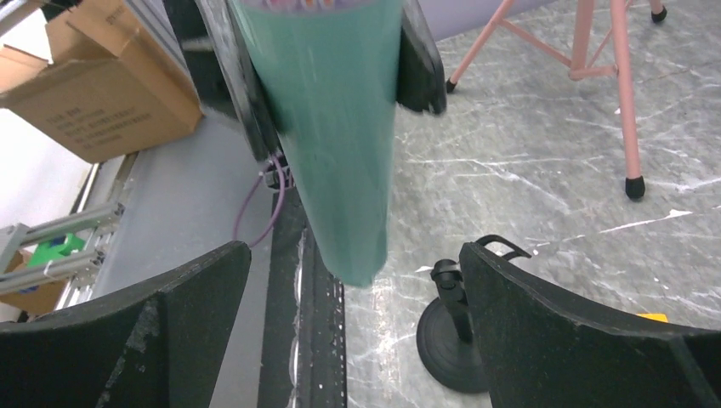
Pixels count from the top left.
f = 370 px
nearer item, the surface at (x=218, y=69) vs the surface at (x=269, y=189): The surface at (x=218, y=69).
3D distance between the surface at (x=269, y=189) and the surface at (x=115, y=315): 61.8cm.
the surface at (x=512, y=376) depth value: 9.6cm.
